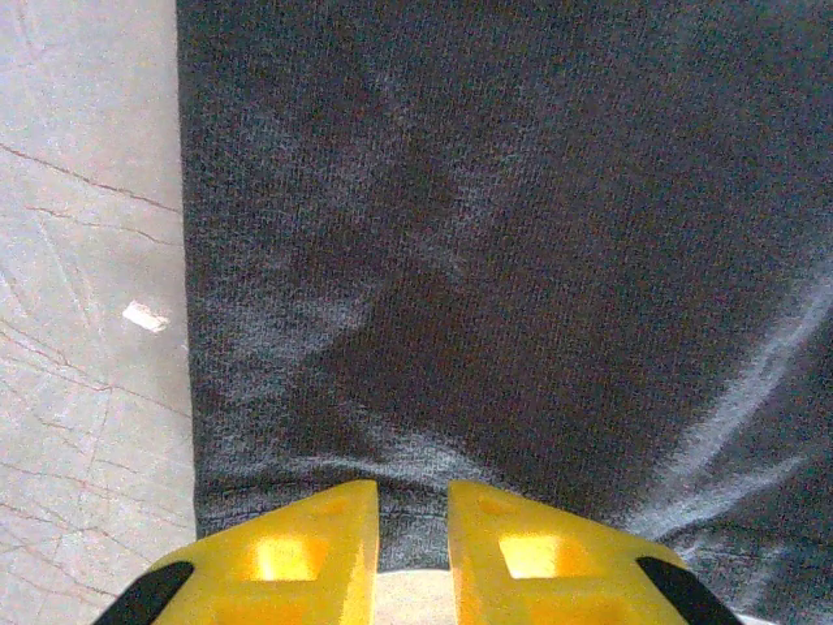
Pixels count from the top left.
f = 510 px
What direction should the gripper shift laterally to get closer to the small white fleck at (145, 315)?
left
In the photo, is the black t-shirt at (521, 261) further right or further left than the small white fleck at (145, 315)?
right
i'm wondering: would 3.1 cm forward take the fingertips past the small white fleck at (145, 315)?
yep
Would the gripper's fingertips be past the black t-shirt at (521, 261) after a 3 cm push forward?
yep
